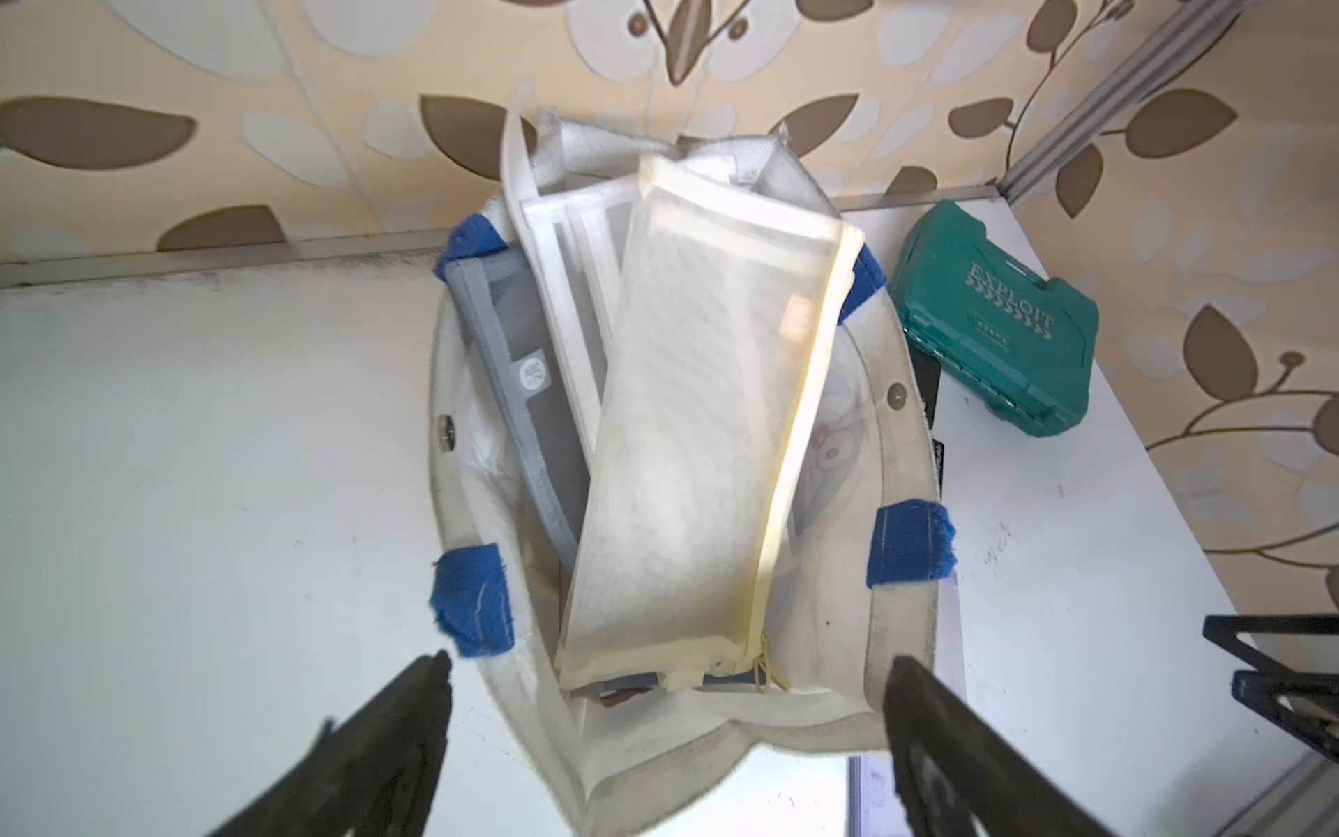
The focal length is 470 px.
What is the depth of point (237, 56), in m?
0.304
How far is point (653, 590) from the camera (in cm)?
26.1
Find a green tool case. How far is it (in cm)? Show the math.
Position in the image: (1006, 326)
Edges: (901, 255), (1088, 388)
Span in the image = √((1088 - 901)² + (388 - 255)²) = 229 px
True span ≈ 24.4 cm
Depth = focal length × true span / span in the image = 470 × 24.4 / 229 = 50.1 cm
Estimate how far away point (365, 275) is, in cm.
42.9
